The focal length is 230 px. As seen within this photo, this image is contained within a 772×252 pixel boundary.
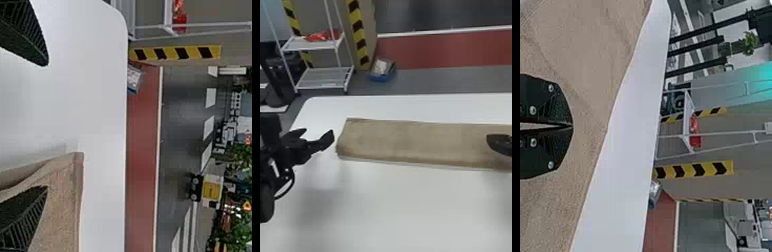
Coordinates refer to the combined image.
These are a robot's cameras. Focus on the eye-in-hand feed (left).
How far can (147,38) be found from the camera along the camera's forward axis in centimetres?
190.9

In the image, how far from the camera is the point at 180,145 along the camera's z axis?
4.232 meters

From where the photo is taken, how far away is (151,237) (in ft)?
10.774

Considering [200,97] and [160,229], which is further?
[200,97]

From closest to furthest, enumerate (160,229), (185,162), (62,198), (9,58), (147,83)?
(9,58) < (62,198) < (147,83) < (160,229) < (185,162)

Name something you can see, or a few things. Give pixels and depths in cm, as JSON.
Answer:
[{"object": "towel", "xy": [66, 210], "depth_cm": 32.2}]

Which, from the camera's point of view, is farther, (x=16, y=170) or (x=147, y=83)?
(x=147, y=83)

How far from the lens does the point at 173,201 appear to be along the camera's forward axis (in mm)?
4139

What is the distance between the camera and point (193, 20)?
1.744 meters

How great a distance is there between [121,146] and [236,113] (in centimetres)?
1499.3

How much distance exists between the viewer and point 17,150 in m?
0.262

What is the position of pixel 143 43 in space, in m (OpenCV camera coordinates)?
(0.152, -0.714, 1.959)

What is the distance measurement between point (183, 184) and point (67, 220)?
4.679 metres

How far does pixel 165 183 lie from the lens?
11.833 feet

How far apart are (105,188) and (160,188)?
123.40 inches

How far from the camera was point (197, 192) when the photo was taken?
5.263m

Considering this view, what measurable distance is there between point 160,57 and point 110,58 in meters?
1.670

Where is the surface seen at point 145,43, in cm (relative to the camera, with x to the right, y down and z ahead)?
(17.0, -71.1, 194.8)
